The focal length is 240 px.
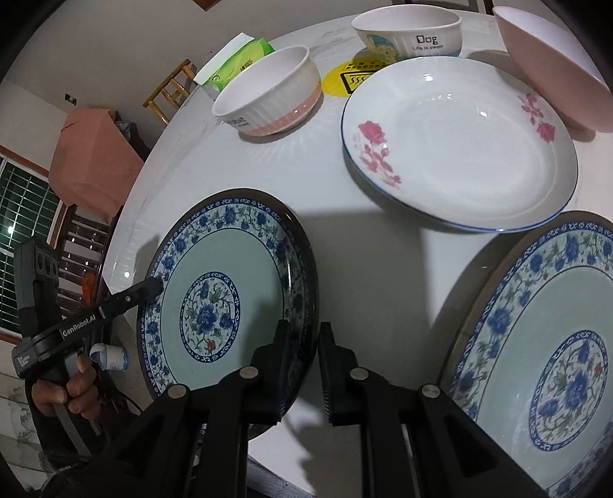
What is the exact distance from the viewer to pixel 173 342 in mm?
181

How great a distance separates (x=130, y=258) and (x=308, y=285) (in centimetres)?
38.4

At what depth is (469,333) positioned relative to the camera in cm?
8.3

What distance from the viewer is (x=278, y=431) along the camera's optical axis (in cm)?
13.3

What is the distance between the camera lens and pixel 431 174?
0.128 m

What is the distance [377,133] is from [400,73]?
0.069 metres

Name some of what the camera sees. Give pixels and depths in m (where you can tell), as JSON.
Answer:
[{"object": "yellow sticker", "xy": [349, 76], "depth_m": 0.200}, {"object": "white rose plate", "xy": [459, 141], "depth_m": 0.121}, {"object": "pink bowl", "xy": [556, 65]}, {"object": "large blue floral plate", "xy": [222, 268], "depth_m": 0.180}]

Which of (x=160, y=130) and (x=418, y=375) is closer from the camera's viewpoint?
(x=418, y=375)

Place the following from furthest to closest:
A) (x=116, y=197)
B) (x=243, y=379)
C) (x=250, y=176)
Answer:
(x=116, y=197)
(x=250, y=176)
(x=243, y=379)

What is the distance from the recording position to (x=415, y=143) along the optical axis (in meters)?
0.137

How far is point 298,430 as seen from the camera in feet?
0.418

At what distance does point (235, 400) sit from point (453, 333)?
109 mm

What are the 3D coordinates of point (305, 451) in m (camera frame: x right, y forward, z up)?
(0.002, 0.120, -0.124)

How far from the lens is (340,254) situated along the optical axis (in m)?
0.149

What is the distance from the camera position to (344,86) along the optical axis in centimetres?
19.8

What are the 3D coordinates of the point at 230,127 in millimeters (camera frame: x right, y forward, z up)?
(-104, 284, 196)

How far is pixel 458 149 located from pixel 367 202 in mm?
79

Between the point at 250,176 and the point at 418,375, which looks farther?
the point at 250,176
